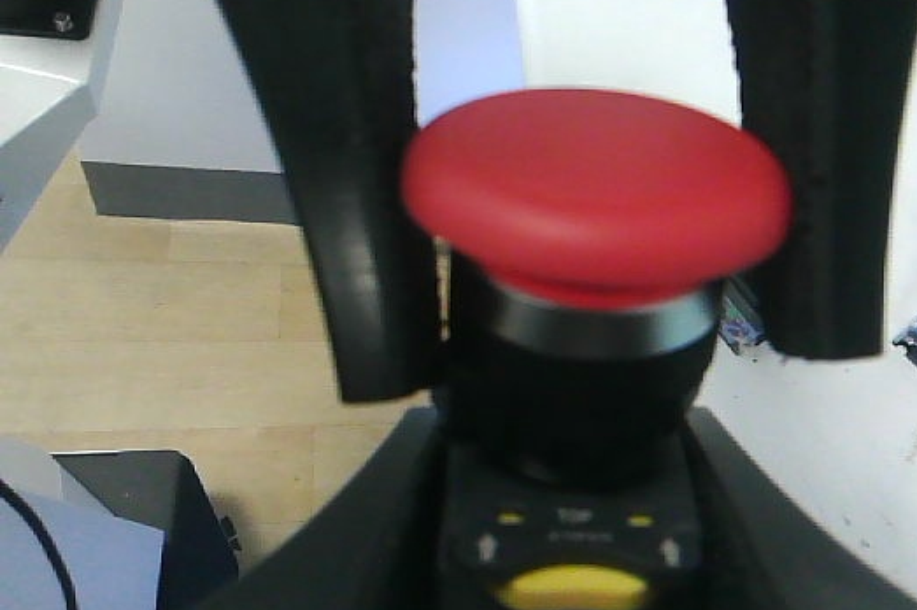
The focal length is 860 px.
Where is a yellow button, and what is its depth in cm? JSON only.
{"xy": [558, 589], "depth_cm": 8.6}
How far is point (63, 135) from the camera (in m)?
0.402
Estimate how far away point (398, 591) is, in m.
0.079
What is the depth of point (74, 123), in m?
0.404
